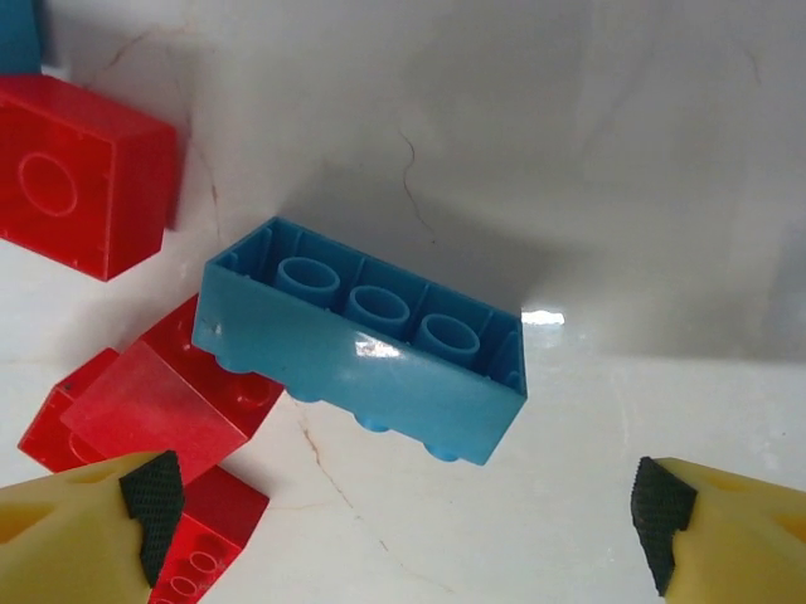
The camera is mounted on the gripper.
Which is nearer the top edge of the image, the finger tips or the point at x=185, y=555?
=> The finger tips.
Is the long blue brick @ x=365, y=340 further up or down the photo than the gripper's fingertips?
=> Up.
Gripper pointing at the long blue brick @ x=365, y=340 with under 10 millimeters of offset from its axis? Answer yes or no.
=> No.
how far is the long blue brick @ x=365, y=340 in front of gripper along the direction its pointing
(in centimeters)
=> 0.8
